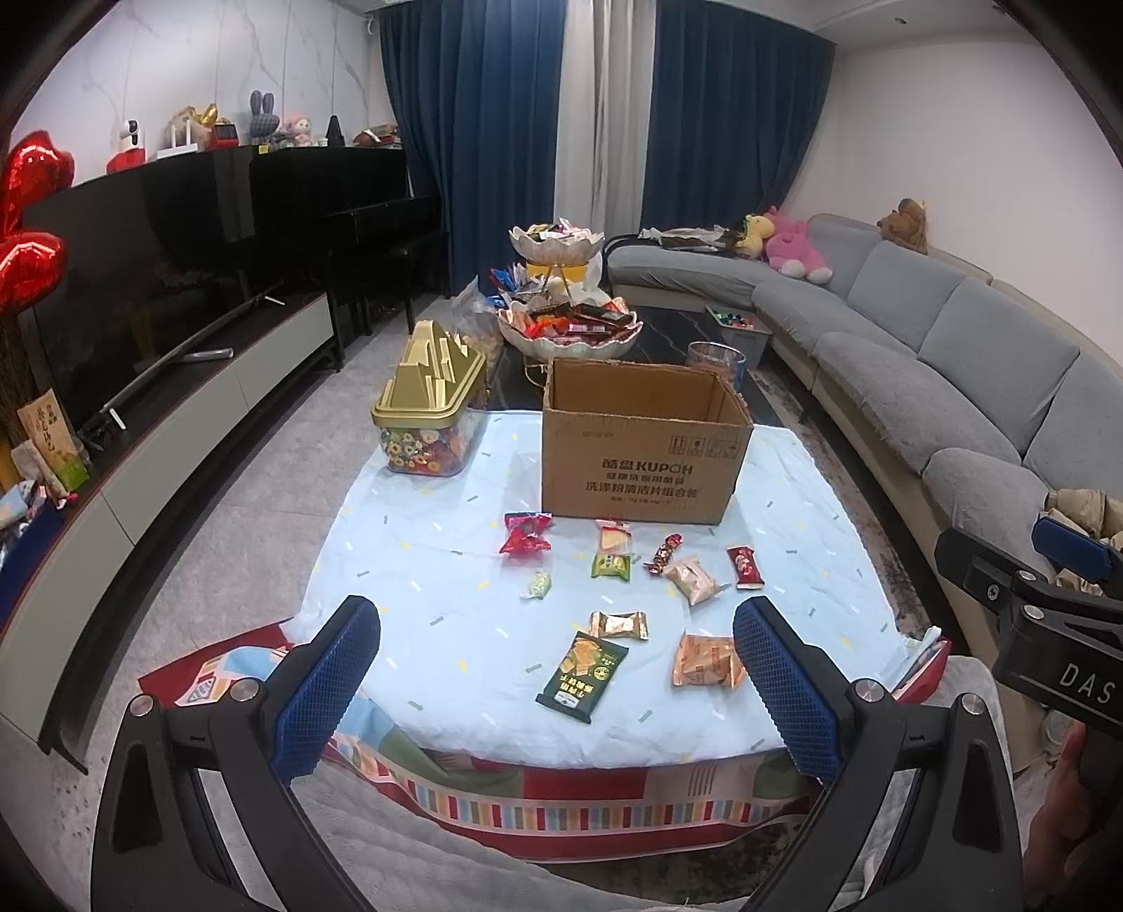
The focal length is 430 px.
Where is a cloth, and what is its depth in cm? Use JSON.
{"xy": [436, 532], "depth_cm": 51.2}
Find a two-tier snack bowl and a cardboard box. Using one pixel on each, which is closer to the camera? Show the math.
Two-tier snack bowl: pixel (570, 325), depth ≈ 75.5 cm
Cardboard box: pixel (643, 449), depth ≈ 46.4 cm
Depths: 46.4 < 75.5
Answer: cardboard box
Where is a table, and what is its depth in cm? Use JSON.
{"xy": [667, 341], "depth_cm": 104.5}
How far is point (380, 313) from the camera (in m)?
2.334
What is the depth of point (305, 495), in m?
1.159
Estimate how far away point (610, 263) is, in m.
2.020
